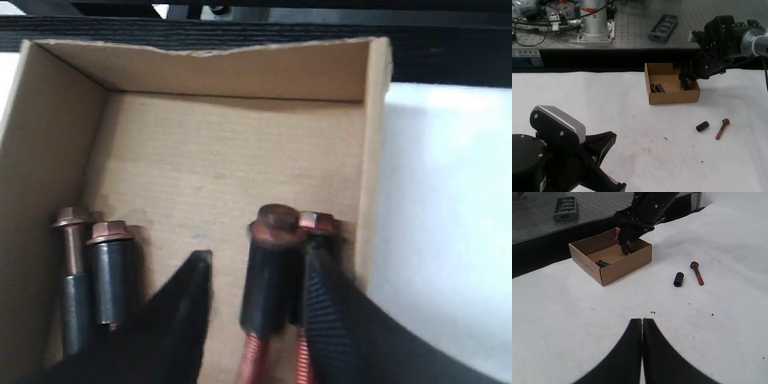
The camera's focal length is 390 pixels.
Q: What depth would a depth sensor at the camera report for the cardboard box seen at (240, 72), in centimetres? A rough figure will do. Spell it out.
A: Seventeen centimetres.
Q: hey which is further back, pixel (421, 207) or pixel (240, 31)
A: Pixel (240, 31).
Q: Please tell me the depth of pixel (280, 120) as seen from the camera. (in centimetres) A rough figure will do. Spell it out.
A: Eighteen centimetres.
Q: Say the depth of pixel (281, 121). (in centimetres) A rough figure will do. Spell it out.
A: Eighteen centimetres.
Q: What distance is pixel (231, 195) from the camera at, in centimetres? A rough figure will do. Spell it out.
A: Eighteen centimetres.
